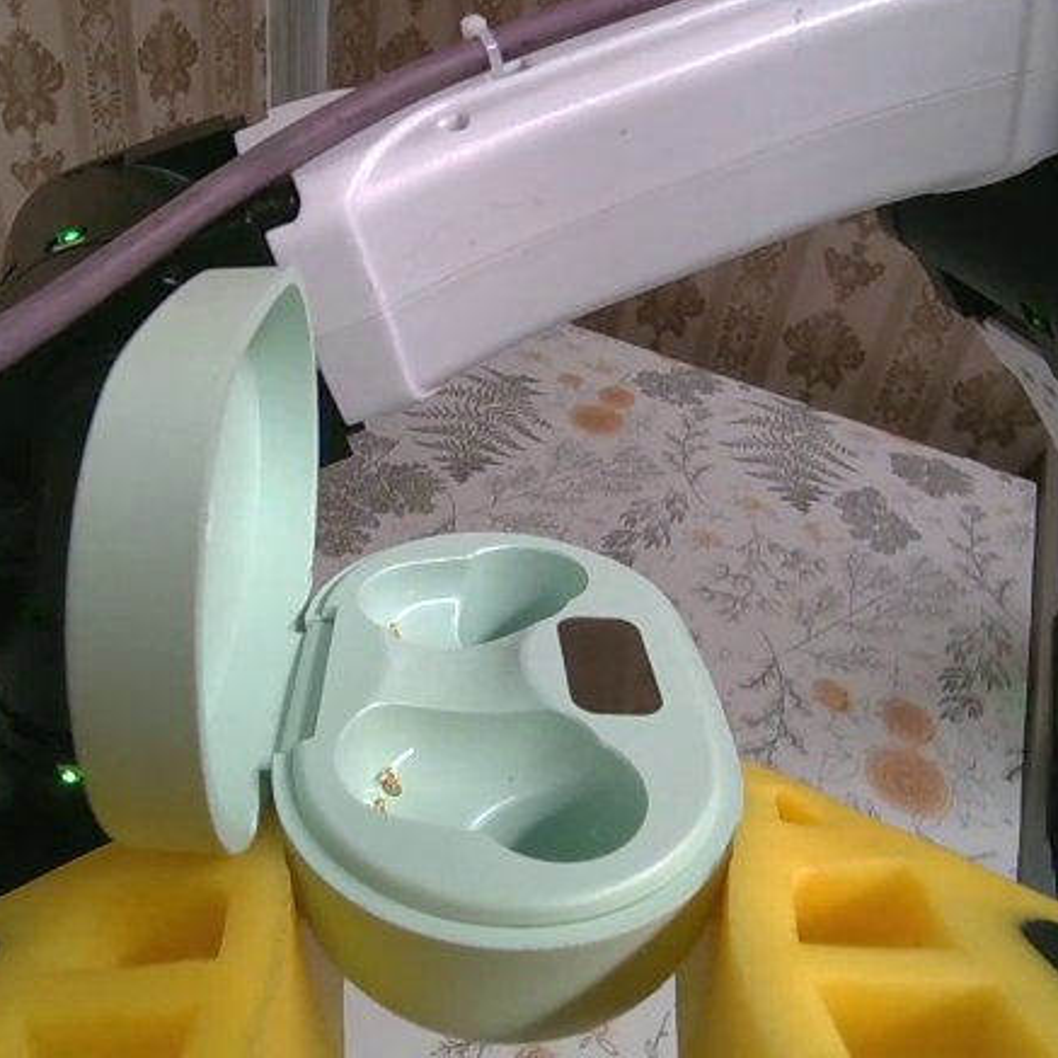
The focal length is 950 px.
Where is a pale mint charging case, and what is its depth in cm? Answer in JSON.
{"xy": [483, 887], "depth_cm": 6.5}
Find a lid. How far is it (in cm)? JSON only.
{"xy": [197, 490], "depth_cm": 5.6}
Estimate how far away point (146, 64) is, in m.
0.759
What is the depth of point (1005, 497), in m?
0.675
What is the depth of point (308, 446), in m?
0.105
